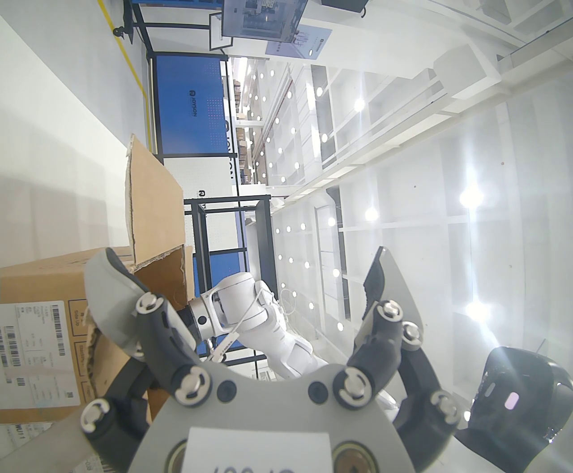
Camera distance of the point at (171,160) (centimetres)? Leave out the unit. 300.8
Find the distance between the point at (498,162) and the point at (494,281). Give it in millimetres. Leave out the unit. 1141
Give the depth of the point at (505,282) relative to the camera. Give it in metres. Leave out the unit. 1.846
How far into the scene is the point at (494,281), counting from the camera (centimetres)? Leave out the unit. 193.6
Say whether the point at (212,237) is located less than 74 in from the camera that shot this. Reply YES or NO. NO.
